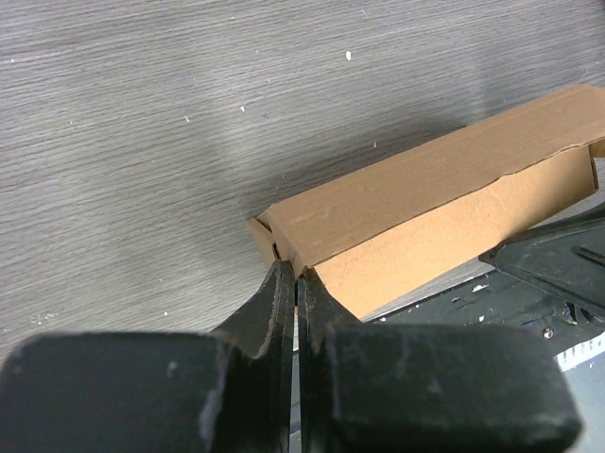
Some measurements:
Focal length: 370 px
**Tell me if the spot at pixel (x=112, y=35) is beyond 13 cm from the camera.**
Yes.

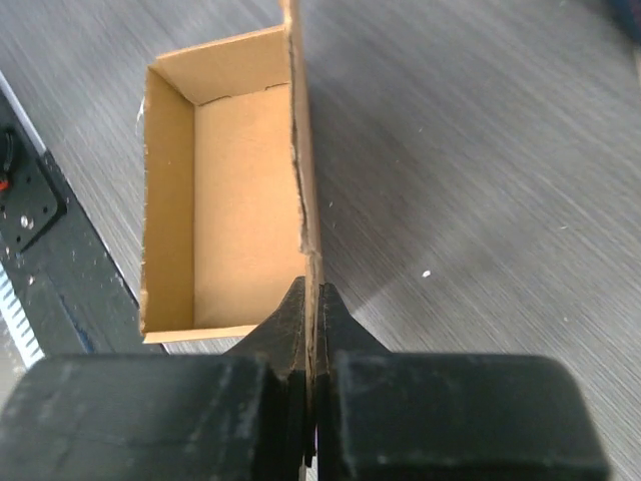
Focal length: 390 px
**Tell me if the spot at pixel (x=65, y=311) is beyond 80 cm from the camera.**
No.

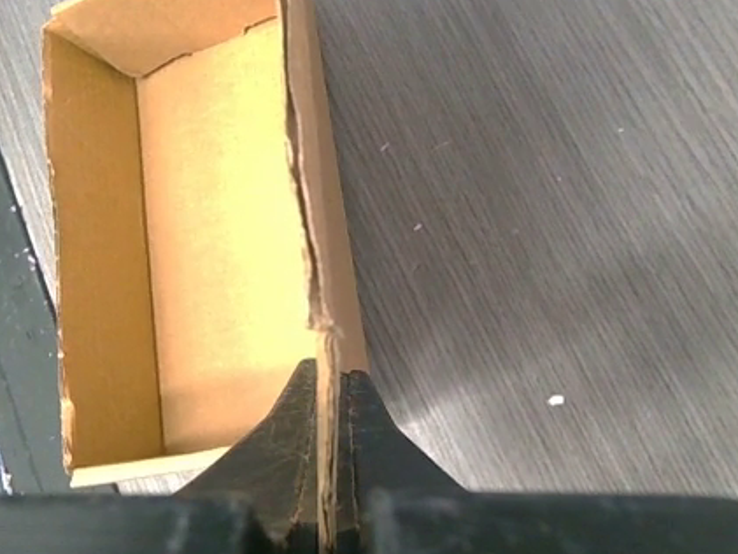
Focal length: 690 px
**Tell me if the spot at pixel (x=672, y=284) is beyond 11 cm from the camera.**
Yes.

